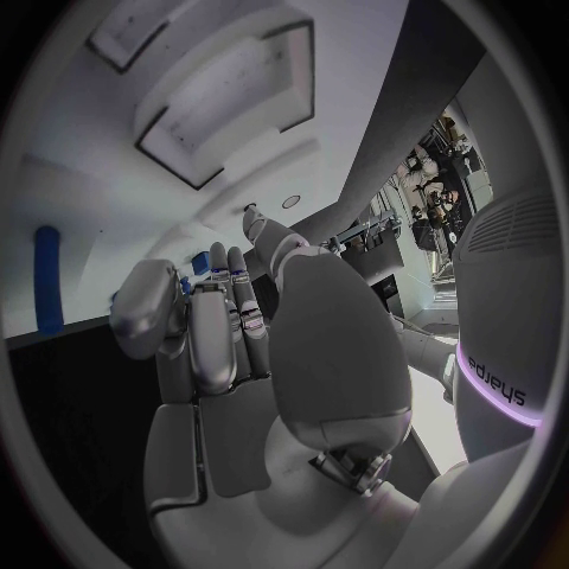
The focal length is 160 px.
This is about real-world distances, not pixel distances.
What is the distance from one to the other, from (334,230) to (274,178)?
44.5 centimetres

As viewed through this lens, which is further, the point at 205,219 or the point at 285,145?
the point at 205,219

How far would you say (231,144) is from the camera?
0.06m

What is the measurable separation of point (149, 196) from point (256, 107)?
77 mm

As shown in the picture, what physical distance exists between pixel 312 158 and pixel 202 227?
0.11 metres

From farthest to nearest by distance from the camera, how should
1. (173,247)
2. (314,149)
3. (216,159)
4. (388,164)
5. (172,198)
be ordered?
1. (388,164)
2. (173,247)
3. (314,149)
4. (172,198)
5. (216,159)

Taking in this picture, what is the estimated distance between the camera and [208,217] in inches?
4.99

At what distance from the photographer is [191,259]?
175mm

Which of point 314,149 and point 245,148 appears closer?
point 245,148

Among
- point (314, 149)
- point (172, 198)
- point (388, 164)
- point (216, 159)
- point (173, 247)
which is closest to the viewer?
point (216, 159)

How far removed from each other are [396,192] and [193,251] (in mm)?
3052

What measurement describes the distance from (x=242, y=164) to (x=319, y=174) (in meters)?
0.09

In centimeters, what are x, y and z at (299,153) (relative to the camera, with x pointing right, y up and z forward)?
(1.5, 8.0, 10.7)

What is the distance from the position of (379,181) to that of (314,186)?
193mm

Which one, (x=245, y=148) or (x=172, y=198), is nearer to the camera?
(x=245, y=148)

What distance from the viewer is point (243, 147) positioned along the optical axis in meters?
0.07

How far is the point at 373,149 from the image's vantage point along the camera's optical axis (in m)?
0.15

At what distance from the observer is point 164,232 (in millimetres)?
113

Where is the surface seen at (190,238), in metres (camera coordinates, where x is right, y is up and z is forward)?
(-0.089, 0.036, 0.142)

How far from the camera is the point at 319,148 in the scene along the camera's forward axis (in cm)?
11.1

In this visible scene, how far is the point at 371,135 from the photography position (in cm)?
12.3

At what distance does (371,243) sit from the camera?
126.5cm

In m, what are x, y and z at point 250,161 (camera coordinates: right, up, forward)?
(-0.020, 0.067, 0.097)
